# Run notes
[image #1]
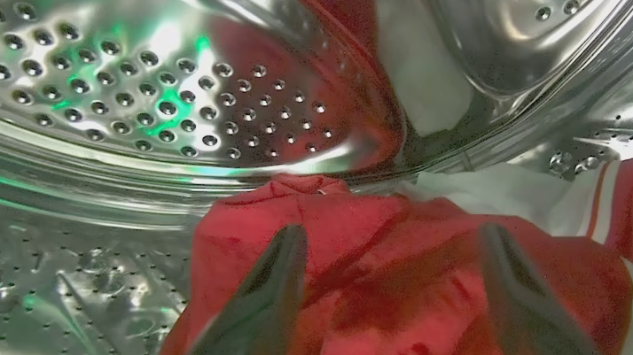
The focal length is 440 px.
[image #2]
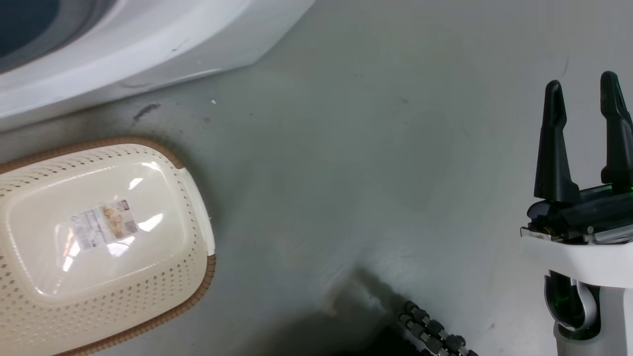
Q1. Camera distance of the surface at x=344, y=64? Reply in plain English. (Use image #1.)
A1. The surface at x=344, y=64 sits about 28.6cm away.

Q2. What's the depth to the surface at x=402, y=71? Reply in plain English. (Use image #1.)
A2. About 28.7cm from the camera.

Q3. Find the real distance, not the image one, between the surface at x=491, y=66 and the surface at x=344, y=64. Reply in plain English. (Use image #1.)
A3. Roughly 9.7cm.

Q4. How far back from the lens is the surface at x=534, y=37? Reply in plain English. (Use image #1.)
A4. 26.6cm or so.

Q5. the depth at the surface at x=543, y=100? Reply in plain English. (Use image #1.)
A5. The depth is 27.7cm.

